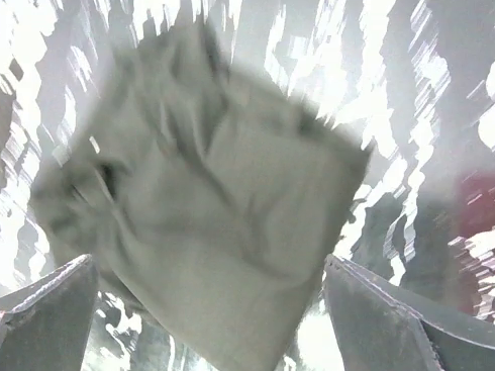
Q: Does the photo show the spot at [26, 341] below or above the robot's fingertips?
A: below
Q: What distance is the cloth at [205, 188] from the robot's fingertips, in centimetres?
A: 20.6
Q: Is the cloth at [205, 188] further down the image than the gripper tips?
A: no
